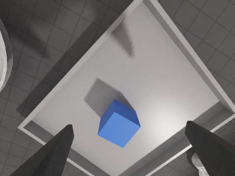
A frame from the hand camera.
### How much is the distance from the tray at 141,83 to the block at 118,124 in centimetres? Just the number.
6.7

### depth of the block at 118,124
Measure in centimetres. Just the number.
15.6

### How far are the spot at 100,64 and the spot at 22,64 from each other in centimetres? Just the number.
10.7

